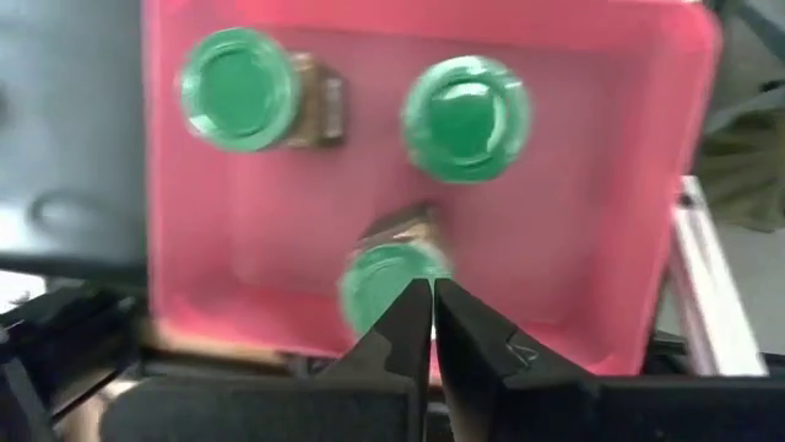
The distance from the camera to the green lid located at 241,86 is 149 mm.
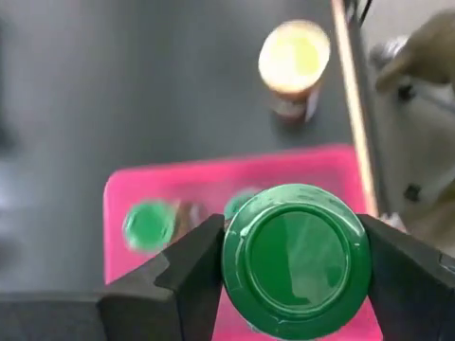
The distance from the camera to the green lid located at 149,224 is 262 mm.
